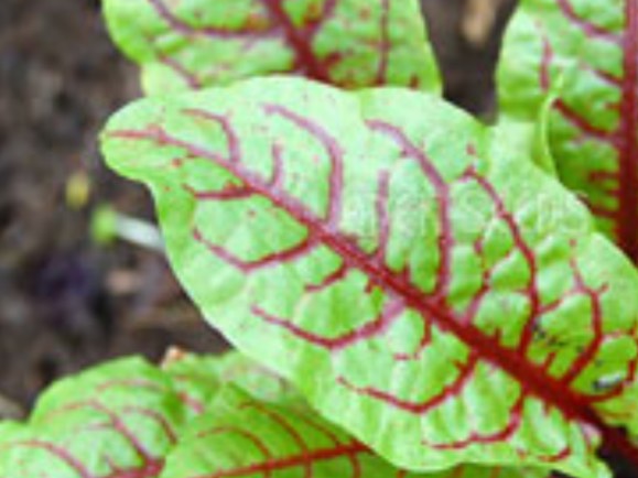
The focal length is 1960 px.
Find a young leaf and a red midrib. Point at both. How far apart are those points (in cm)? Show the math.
Young leaf: at (403, 272), depth ≈ 25.3 cm
Red midrib: at (400, 289), depth ≈ 25.3 cm
Gap in the image plane ≈ 0.2 cm
Depth gap = 25.3 - 25.3 = 0.0 cm
Distance = sqrt(gap in the image plane^2 + depth gap^2) = sqrt(0.2^2 + 0.0^2) = 0.2 cm
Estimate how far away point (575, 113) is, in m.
0.290
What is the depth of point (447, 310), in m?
0.257
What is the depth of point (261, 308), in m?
0.245
